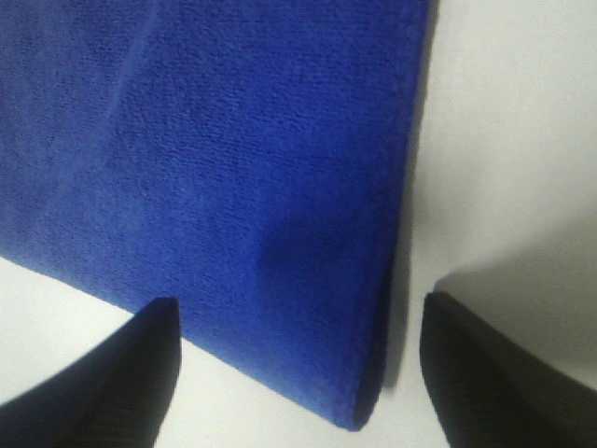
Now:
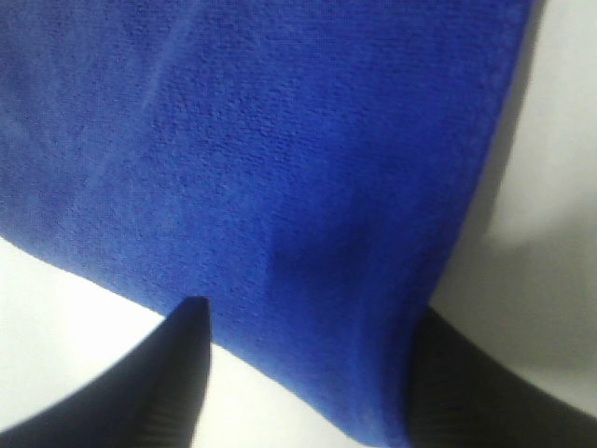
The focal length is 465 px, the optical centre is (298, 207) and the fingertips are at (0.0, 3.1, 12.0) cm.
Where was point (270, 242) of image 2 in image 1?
[223, 238]
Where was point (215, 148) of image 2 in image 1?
[171, 154]
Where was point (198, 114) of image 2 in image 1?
[154, 123]
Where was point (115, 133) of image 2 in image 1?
[82, 143]
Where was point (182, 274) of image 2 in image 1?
[147, 273]
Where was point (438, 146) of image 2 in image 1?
[366, 145]
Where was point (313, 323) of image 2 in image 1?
[261, 310]
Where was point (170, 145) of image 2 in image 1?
[130, 152]
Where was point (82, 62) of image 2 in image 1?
[51, 78]
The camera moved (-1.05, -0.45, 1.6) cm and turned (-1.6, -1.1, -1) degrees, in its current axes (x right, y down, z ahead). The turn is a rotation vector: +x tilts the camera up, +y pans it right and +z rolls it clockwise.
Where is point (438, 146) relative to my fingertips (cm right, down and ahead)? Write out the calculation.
Same point in image 1: (366, 145)
Lens distortion: small
Without the rotation = (366, 145) rotated by (1.6, 1.1, 1) degrees = (377, 133)
Shift in x = 377 − 438 = -61 px
Pixels from centre = 377 − 298 = 79 px
Depth = (focal length × move right − pixels from centre × move ahead) ÷ shift = (465 × (-1.05) − 79 × 1.6) ÷ (-61) = (-488.25 − 126.4) ÷ (-61) = -614.65 ÷ (-61) = 10.1 cm
Right of the camera = (x − centre x) × depth ÷ focal length = (438 − 298) × 10.1 ÷ 465 = 3.0 cm
Down from the camera = (y − centre y) × depth ÷ focal length = (146 − 207) × 10.1 ÷ 465 = -1.3 cm
Offset = (right, down, depth) − fingertips = (3.0, -1.3, 10.1) − (0.0, 3.1, 12.0) = (3.0, -4.4, -1.9) cm
Between the fingers? no
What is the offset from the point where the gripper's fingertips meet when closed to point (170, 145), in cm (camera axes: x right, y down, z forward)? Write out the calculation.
Same point in image 1: (130, 152)
Lens distortion: too large to triangulate
Depth ≈ 14.5 cm
Right of the camera = (x − centre x) × depth ÷ focal length = (170 − 298) × 14.5 ÷ 465 = -4.0 cm
Down from the camera = (y − centre y) × depth ÷ focal length = (145 − 207) × 14.5 ÷ 465 = -1.9 cm
Offset = (right, down, depth) − fingertips = (-4.0, -1.9, 14.5) − (0.0, 3.1, 12.0) = (-4.0, -5.0, 2.5) cm
Between the fingers? no
